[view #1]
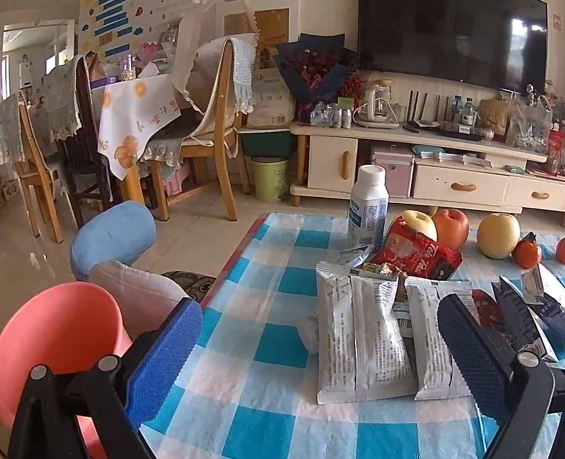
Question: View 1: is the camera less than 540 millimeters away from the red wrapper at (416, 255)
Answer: yes

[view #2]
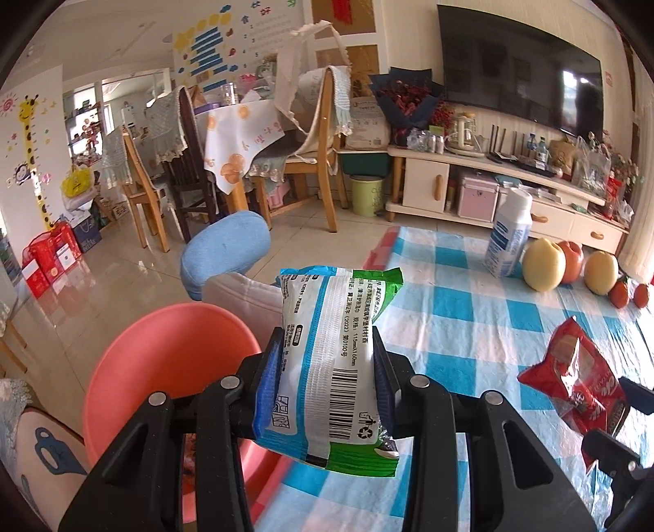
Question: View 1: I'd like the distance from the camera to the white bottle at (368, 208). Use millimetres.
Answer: About 406 millimeters.

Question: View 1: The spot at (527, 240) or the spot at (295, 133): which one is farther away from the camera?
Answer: The more distant is the spot at (295, 133).

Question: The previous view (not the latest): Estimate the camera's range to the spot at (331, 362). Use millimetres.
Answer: Around 251 millimeters.

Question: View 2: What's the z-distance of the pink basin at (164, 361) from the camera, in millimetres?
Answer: Somewhere near 248 millimeters.

